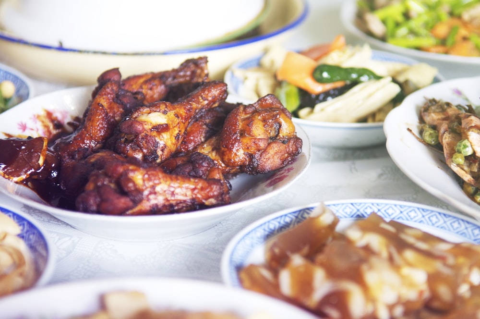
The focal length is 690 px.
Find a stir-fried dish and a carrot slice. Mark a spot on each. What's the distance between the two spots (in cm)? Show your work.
Stir-fried dish: pixel (335, 82), depth ≈ 58.1 cm
Carrot slice: pixel (303, 74), depth ≈ 58.0 cm
Offset across the image ≈ 2.8 cm
Depth offset = 58.1 − 58.0 = 0.1 cm
Straight-line distance = √(offset across the image² + depth offset²) = √(2.8² + 0.1²) = 2.8 cm
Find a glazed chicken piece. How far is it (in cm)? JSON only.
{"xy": [146, 190], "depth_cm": 41.8}
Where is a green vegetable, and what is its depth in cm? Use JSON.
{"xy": [342, 74], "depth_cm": 57.9}
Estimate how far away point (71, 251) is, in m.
0.442
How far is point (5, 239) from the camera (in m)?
0.408
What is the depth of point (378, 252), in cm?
39.3
